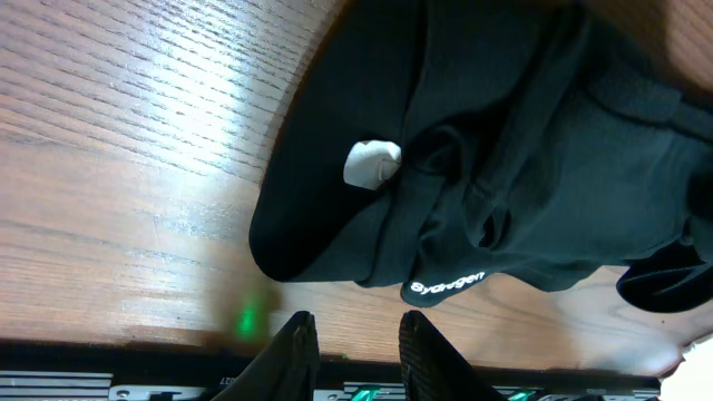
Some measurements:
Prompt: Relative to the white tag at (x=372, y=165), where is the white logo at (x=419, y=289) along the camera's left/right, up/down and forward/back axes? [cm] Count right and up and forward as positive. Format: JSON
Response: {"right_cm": 3, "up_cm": -7, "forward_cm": 4}

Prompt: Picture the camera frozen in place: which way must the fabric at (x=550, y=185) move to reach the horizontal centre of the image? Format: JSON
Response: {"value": "left"}

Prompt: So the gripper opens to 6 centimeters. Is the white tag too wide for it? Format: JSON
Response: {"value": false}

